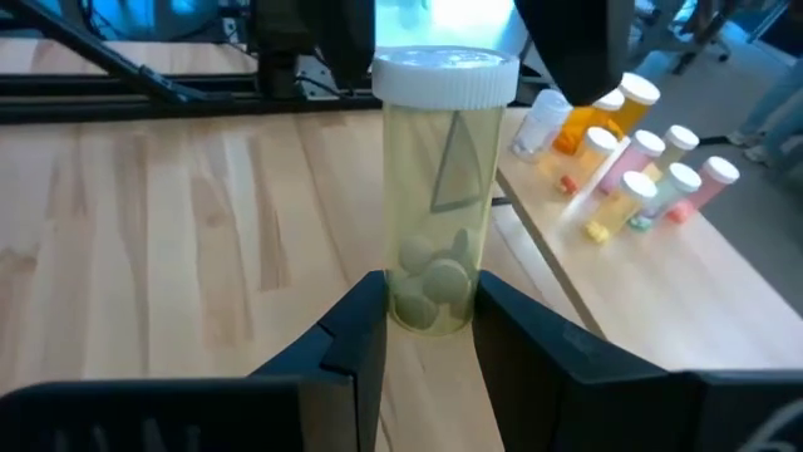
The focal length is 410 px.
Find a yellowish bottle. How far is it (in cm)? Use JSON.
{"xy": [631, 196], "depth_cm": 29.8}
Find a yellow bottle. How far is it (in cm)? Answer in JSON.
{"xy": [643, 94], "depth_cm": 39.1}
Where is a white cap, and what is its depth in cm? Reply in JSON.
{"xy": [430, 77], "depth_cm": 6.5}
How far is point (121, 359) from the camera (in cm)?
33.8
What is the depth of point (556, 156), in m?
0.403
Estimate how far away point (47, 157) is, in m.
0.448
